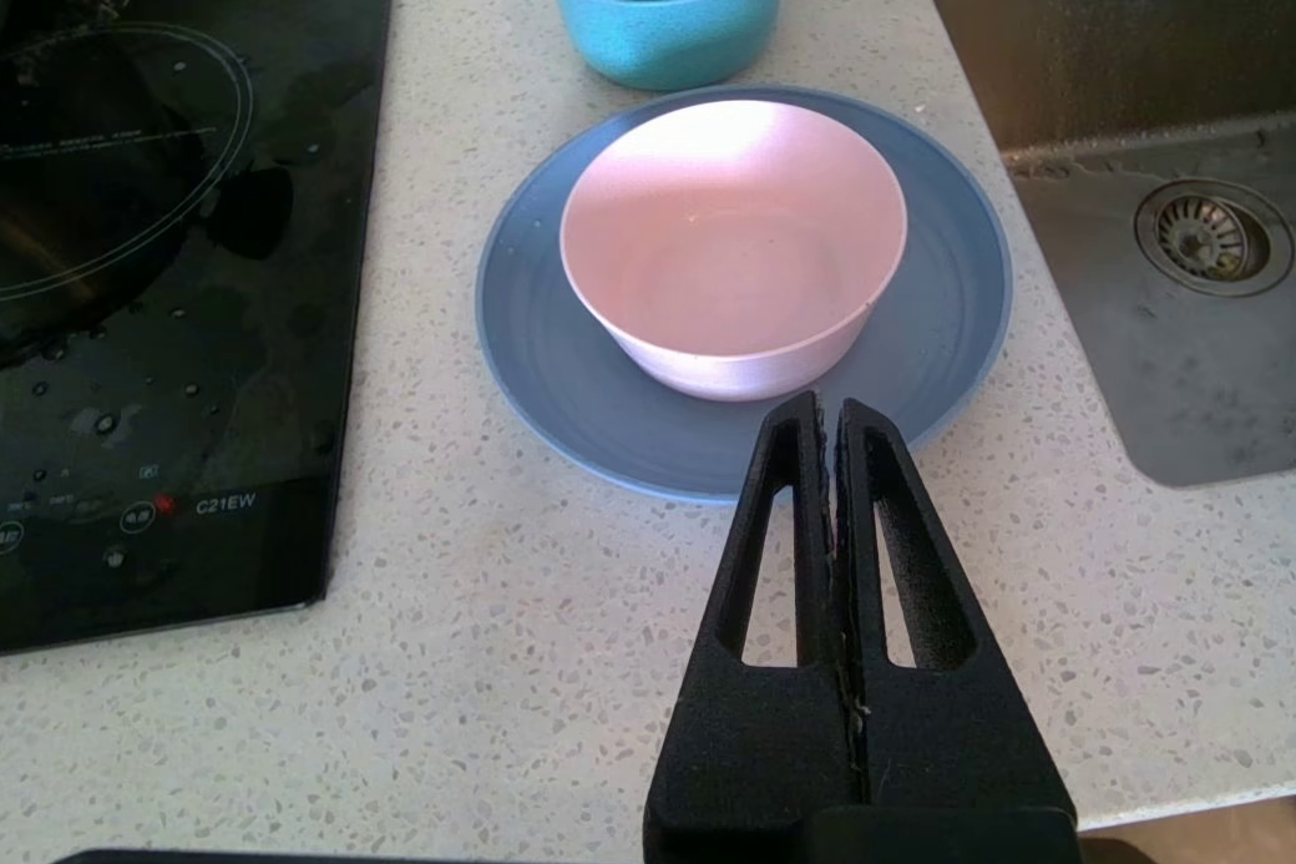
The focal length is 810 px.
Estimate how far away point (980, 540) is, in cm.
26.2
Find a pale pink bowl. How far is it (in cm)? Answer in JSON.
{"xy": [732, 243], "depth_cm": 29.9}
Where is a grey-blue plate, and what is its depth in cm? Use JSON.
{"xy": [940, 326], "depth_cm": 28.0}
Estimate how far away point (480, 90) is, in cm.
37.7
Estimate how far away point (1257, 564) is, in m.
0.254
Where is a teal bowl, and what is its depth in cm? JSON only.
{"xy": [671, 38], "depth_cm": 35.0}
